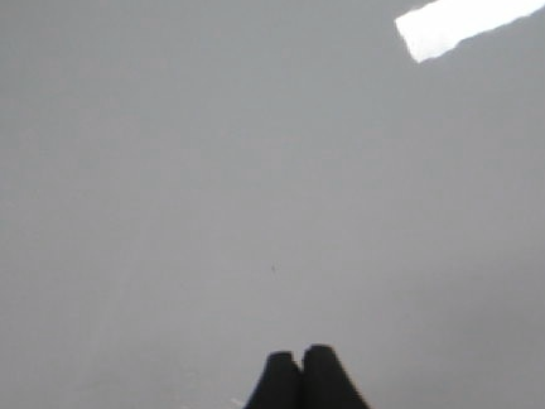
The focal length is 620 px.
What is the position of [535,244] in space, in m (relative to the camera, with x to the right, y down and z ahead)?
(0.118, 0.018, 0.272)

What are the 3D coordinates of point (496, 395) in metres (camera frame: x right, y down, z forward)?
(0.102, 0.087, 0.276)

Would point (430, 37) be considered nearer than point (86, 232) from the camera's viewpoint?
Yes

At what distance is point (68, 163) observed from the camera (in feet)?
1.352

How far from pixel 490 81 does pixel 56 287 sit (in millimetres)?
295

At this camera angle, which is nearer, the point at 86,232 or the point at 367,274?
the point at 367,274

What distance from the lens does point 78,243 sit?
0.405 m

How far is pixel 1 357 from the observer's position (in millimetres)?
428

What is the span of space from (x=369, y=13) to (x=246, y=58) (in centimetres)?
7.4

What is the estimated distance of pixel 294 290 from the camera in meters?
0.330

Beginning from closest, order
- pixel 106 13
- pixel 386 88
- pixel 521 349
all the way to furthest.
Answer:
pixel 521 349 → pixel 386 88 → pixel 106 13

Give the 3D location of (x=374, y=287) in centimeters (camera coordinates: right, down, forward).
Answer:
(5.1, 4.2, 30.8)

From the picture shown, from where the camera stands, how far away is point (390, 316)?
0.993ft

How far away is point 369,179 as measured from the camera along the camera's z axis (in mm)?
312

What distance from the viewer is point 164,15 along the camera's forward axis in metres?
0.380

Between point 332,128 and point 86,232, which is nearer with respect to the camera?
point 332,128

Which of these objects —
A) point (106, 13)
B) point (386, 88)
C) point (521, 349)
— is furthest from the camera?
point (106, 13)

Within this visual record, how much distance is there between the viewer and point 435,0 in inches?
11.81

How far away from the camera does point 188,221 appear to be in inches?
14.39

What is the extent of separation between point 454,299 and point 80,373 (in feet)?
0.793

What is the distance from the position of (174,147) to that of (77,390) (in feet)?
0.546

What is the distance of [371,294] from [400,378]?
0.141ft
